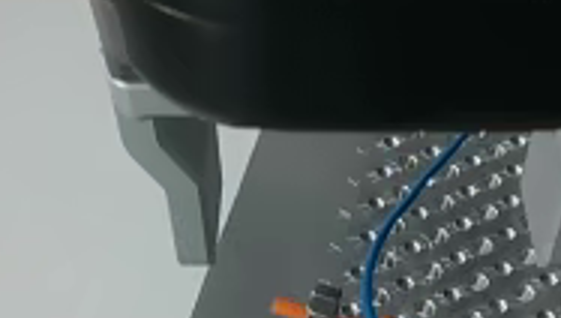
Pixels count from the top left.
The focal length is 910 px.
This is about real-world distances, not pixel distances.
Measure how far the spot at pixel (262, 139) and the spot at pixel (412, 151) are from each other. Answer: Measured in 3D, the distance from the spot at pixel (262, 139) to the spot at pixel (412, 151) is 2.8 inches.
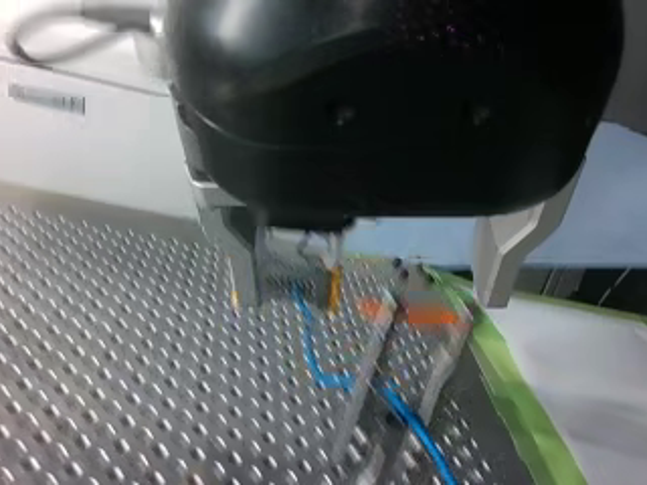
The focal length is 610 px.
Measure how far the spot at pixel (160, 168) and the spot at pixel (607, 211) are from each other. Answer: Measured in 3D, the distance from the spot at pixel (160, 168) to the spot at pixel (607, 211) is 28.3 inches.
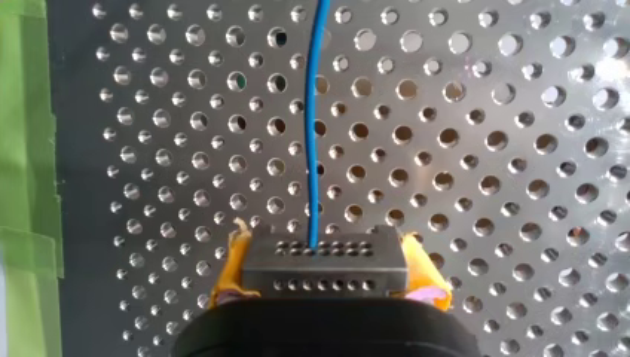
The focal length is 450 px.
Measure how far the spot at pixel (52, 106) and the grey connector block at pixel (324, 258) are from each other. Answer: Measured in 3D, the distance from the spot at pixel (52, 106) to the grey connector block at pixel (324, 258) is 7.7 inches.
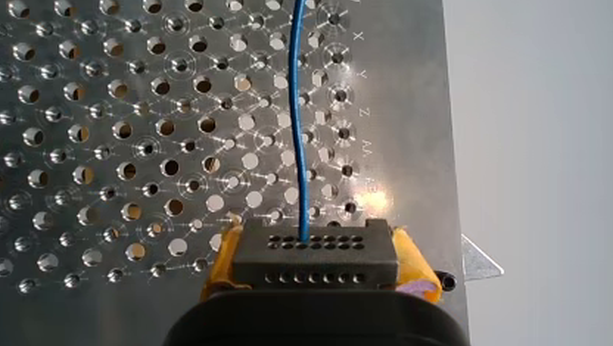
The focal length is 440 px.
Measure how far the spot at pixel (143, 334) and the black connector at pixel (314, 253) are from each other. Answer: Measured in 3D, the distance from the spot at pixel (143, 334) to the black connector at pixel (314, 253) is 5.9 inches.
